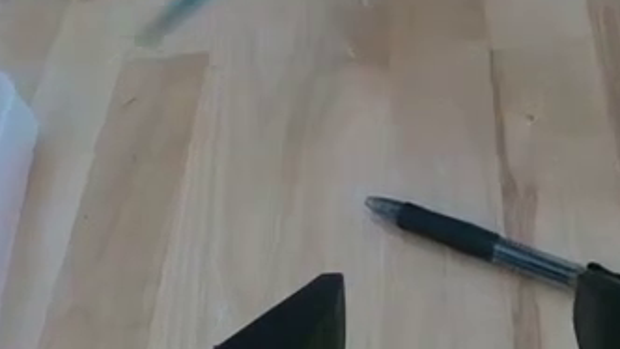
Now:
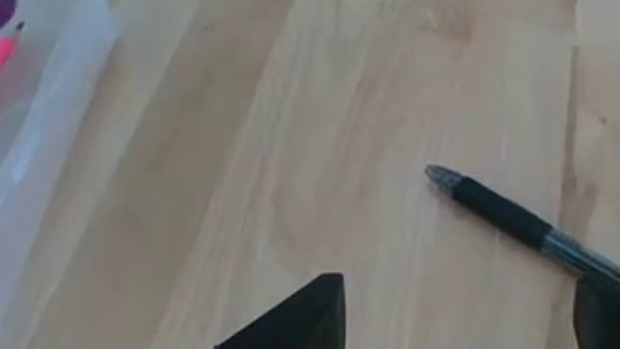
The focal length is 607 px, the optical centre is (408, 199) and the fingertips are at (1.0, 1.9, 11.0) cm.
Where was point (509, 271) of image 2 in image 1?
[465, 288]
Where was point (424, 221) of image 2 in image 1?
[374, 252]
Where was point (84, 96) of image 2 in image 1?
[16, 197]
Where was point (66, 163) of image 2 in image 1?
[10, 268]
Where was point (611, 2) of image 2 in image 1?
[519, 0]
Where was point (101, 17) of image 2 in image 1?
[19, 116]
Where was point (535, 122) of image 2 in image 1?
[465, 133]
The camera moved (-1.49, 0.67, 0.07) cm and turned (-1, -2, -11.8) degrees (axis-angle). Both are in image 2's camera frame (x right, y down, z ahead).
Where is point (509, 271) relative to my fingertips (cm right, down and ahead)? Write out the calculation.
Match in image 1: (465, 288)
Lens distortion: small
Without the rotation = (465, 288) rotated by (1, 2, 11.8) degrees = (468, 290)
Parallax in x = 468 - 509 = -41 px
Pixels from centre = 468 - 408 = 60 px
Depth = (focal length * move right - pixels from centre * move ahead) / parallax = (607 * (-1.49) - 60 * 0.07) / (-41) = (-904.43 - 4.2) / (-41) = -908.63 / (-41) = 22.2 cm
Right of the camera = (x - centre x) * depth / focal length = (509 - 408) * 22.2 / 607 = 3.7 cm
Down from the camera = (y - centre y) * depth / focal length = (271 - 199) * 22.2 / 607 = 2.6 cm
Offset = (right, down, depth) - fingertips = (3.7, 2.6, 22.2) - (1.0, 1.9, 11.0) = (2.7, 0.7, 11.2) cm
Between the fingers? no
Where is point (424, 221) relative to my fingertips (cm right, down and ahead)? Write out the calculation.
Match in image 1: (374, 252)
Lens distortion: small
Without the rotation = (374, 252) rotated by (1, 2, 11.8) degrees = (386, 235)
Parallax in x = 386 - 424 = -38 px
Pixels from centre = 386 - 408 = -22 px
Depth = (focal length * move right - pixels from centre * move ahead) / parallax = (607 * (-1.49) - (-22) * 0.07) / (-38) = (-904.43 - (-1.54)) / (-38) = -902.89 / (-38) = 23.8 cm
Right of the camera = (x - centre x) * depth / focal length = (424 - 408) * 23.8 / 607 = 0.6 cm
Down from the camera = (y - centre y) * depth / focal length = (221 - 199) * 23.8 / 607 = 0.9 cm
Offset = (right, down, depth) - fingertips = (0.6, 0.9, 23.8) - (1.0, 1.9, 11.0) = (-0.4, -1.0, 12.8) cm
Between the fingers? no
